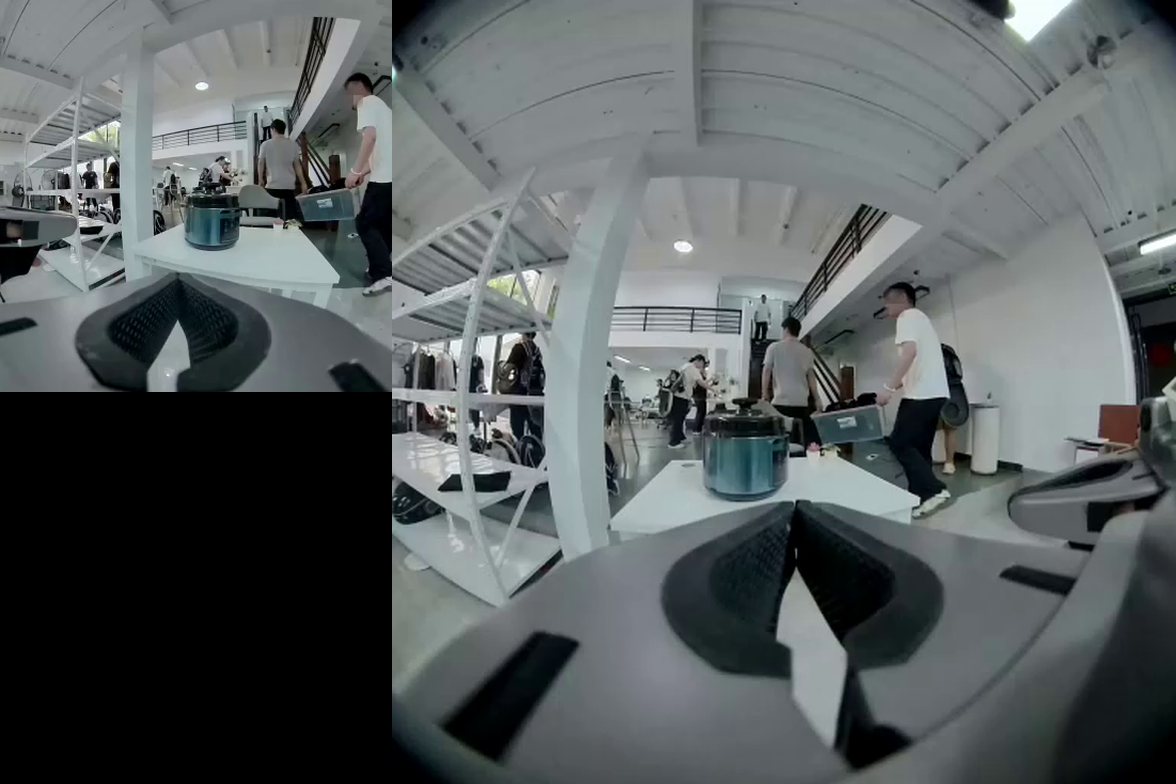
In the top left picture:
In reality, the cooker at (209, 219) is 23 centimetres wide.
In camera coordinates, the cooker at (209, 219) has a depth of 61 centimetres.
